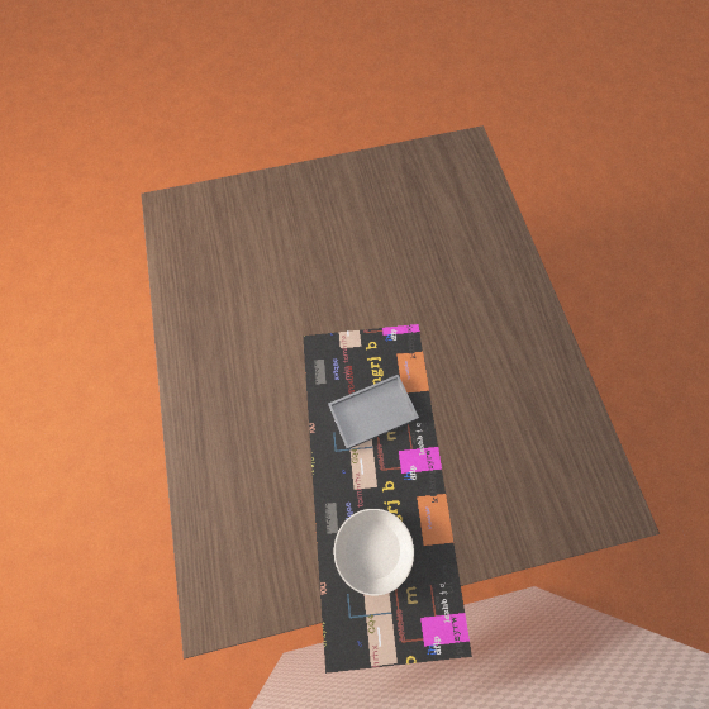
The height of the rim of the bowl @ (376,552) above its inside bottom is 34 mm.
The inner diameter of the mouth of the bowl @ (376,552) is 126 mm.
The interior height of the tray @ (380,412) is 13 mm.
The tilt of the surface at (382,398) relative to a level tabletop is 0°.
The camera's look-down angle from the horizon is 70°.
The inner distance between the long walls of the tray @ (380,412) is 82 mm.
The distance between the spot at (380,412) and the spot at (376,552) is 243 mm.
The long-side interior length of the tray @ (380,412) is 136 mm.
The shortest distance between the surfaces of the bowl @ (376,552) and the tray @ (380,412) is 111 mm.
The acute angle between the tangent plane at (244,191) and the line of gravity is 90°.
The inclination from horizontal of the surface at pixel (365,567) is 0°.
